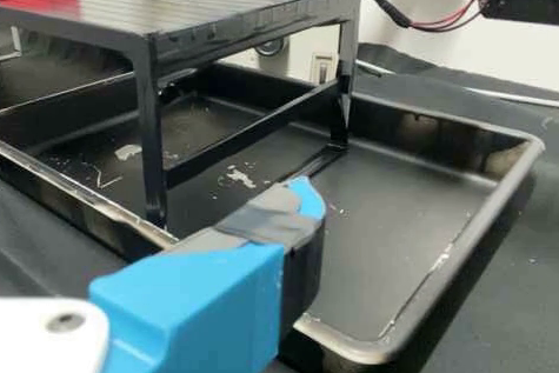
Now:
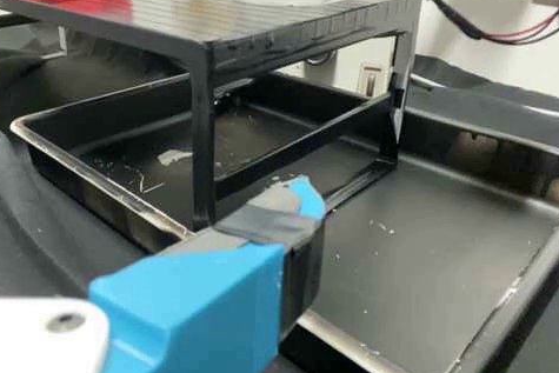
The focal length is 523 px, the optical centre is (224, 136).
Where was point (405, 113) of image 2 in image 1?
[352, 98]
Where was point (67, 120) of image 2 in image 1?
[20, 120]
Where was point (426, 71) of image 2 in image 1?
[376, 58]
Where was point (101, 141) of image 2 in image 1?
[57, 139]
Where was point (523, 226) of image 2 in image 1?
[459, 198]
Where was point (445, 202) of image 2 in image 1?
[391, 181]
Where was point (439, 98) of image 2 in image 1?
[386, 83]
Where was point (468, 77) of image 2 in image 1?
[416, 62]
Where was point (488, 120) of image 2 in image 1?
[431, 102]
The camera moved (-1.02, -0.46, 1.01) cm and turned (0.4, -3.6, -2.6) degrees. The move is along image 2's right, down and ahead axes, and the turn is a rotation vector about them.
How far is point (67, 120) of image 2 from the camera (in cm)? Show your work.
In image 1: (20, 120)
Lens distortion: small
With the camera's turn undone = (20, 120) rotated by (-0.4, 3.6, 2.6) degrees = (58, 116)
Disparity in x = 58 - 67 = -9 px, too small to triangulate
Estimated depth: about 46.1 cm
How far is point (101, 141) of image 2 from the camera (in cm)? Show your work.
In image 1: (57, 139)
Lens distortion: small
With the camera's turn undone = (57, 139) rotated by (-0.4, 3.6, 2.6) degrees = (92, 136)
Disparity in x = 92 - 101 = -9 px, too small to triangulate
Estimated depth: about 49.1 cm
